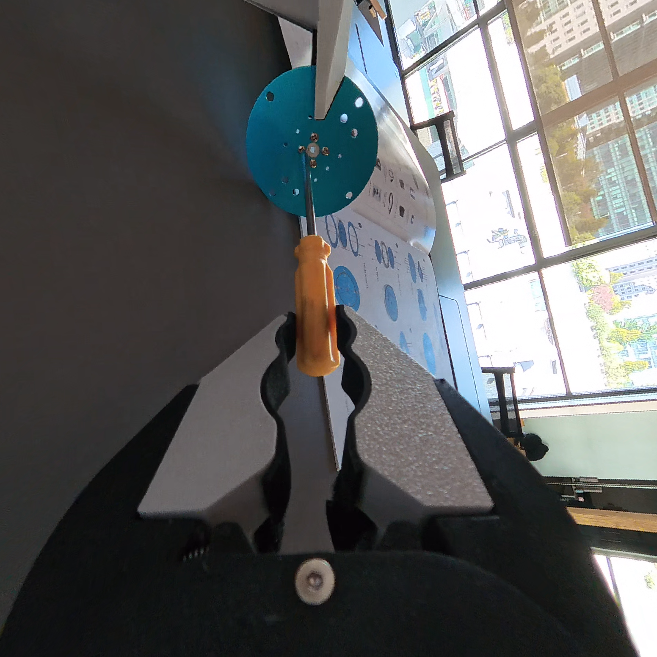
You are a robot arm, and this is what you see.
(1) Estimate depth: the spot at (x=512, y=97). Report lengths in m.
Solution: 3.30 m
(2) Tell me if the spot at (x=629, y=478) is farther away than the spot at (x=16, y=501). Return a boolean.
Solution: true
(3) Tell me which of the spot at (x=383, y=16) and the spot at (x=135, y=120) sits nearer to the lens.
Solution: the spot at (x=135, y=120)
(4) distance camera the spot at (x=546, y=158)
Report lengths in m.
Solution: 3.09 m
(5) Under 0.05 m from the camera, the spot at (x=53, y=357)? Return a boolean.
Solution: false
